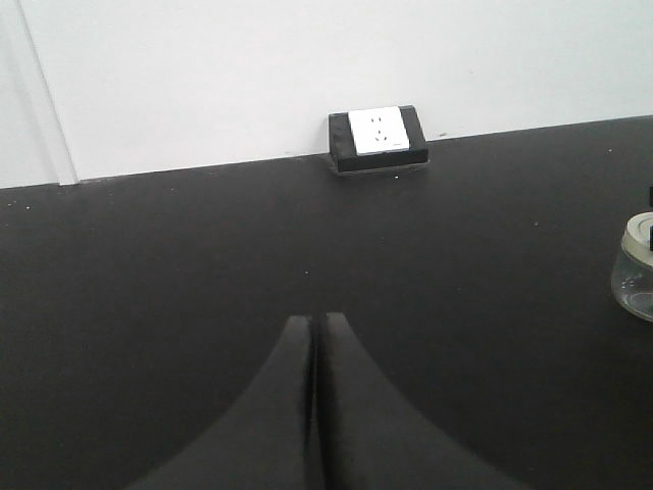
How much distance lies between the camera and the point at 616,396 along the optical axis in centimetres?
39.2

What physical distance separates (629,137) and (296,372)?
921 millimetres

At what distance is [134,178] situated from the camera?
2.679ft

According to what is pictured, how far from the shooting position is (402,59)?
80.9cm

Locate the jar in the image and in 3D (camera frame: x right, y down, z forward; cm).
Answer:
(635, 272), at (28.1, 4.4, 44.7)

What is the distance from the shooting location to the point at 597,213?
0.631 m

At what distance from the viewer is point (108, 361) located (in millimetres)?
459

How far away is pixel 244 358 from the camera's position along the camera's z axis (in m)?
0.453

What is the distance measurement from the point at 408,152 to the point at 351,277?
313mm

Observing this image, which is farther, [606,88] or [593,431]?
[606,88]

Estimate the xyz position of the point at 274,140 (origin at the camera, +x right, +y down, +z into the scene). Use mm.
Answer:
(-69, -138, 846)

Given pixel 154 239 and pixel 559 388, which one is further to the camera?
pixel 154 239

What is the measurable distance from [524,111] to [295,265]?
21.78 inches

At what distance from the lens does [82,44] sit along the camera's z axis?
731mm

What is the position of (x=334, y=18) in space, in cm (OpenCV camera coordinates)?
(2.8, -30.7, 76.3)

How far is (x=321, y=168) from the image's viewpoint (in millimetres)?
807

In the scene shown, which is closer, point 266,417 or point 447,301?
point 266,417

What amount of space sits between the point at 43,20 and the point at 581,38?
2.703 feet
